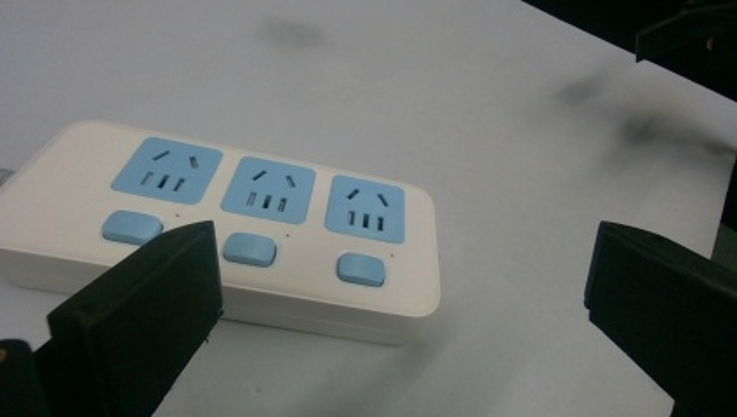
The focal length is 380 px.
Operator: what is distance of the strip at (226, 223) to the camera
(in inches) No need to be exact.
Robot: Roughly 6in from the viewpoint.
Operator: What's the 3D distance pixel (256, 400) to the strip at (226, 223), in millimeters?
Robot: About 66mm apart.
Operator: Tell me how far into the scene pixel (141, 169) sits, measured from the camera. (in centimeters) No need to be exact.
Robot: Approximately 15cm.
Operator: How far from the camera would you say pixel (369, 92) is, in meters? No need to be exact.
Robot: The depth is 0.28m.
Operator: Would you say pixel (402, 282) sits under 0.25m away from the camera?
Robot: yes
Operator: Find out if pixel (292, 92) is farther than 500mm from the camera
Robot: no
